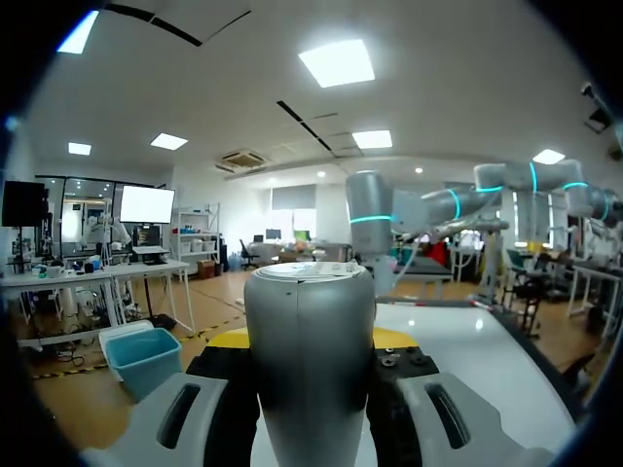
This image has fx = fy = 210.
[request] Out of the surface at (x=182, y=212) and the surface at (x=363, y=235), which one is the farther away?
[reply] surface at (x=182, y=212)
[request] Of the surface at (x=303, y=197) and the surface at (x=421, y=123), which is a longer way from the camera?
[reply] surface at (x=303, y=197)
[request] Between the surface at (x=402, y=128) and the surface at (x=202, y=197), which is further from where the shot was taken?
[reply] surface at (x=202, y=197)
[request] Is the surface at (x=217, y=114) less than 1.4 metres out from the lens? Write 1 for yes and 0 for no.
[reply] 0
